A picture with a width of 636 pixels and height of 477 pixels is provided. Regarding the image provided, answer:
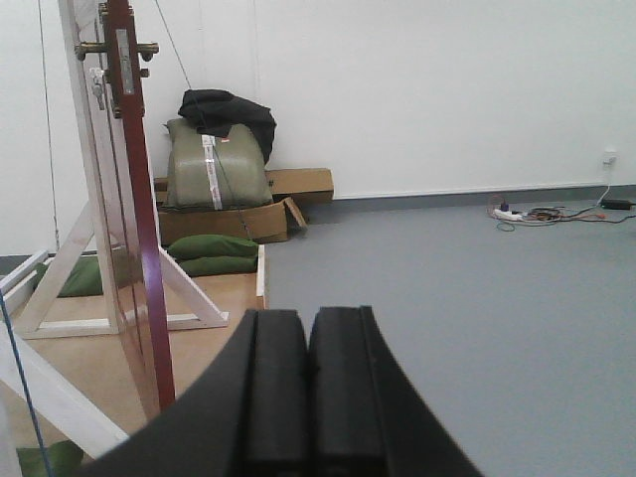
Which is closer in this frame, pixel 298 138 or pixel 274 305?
pixel 274 305

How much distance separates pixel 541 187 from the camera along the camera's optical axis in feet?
11.893

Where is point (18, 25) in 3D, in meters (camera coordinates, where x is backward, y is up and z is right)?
(-2.464, 0.956, -1.432)

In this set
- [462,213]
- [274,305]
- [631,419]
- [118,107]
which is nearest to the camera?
[118,107]

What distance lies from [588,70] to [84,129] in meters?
3.260

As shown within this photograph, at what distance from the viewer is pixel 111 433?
1.068m

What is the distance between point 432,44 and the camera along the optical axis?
10.724ft

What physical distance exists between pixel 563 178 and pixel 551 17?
1.129 meters

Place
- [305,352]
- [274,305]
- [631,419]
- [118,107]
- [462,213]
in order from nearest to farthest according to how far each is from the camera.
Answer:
[305,352] → [118,107] → [631,419] → [274,305] → [462,213]

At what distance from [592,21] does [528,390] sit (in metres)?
2.792

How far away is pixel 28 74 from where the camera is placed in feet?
8.395

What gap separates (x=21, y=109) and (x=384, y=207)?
232.9cm

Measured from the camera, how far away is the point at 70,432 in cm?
104.3

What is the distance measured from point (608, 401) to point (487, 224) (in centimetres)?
181.0

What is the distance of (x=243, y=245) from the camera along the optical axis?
2.484m

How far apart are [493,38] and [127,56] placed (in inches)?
116.38

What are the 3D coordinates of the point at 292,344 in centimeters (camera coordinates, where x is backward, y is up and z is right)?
(-10.5, -2.7, -0.3)

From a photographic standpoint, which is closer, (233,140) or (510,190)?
(233,140)

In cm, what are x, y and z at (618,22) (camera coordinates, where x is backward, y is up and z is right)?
(-330.3, 130.4, 208.7)

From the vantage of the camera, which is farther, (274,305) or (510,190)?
(510,190)

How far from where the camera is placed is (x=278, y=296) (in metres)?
2.278

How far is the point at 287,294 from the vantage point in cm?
229.9

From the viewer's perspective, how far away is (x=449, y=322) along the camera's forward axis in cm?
201.1
